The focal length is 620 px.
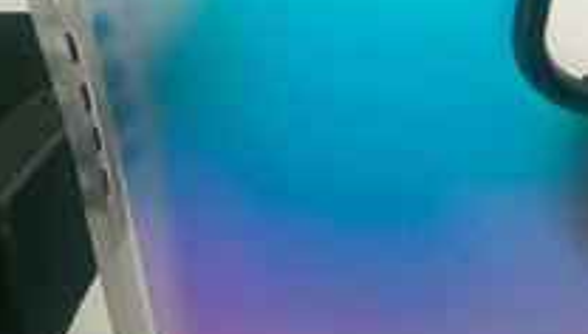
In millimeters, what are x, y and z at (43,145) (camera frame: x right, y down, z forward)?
(-31, -3, 77)

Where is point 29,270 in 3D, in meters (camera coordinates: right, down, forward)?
(-0.032, 0.012, 0.075)

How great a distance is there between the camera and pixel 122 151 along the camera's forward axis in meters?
0.076

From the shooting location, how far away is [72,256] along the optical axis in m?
0.084

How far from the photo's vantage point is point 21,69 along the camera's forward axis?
28.7cm

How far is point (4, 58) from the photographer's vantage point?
295 millimetres

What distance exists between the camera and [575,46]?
0.239 metres

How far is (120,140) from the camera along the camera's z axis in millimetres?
76

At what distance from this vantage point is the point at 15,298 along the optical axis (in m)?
0.073

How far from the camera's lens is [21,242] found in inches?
2.84

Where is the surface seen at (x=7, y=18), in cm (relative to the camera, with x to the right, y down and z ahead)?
(-14.8, -7.7, 31.3)

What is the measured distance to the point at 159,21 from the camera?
6.7 cm
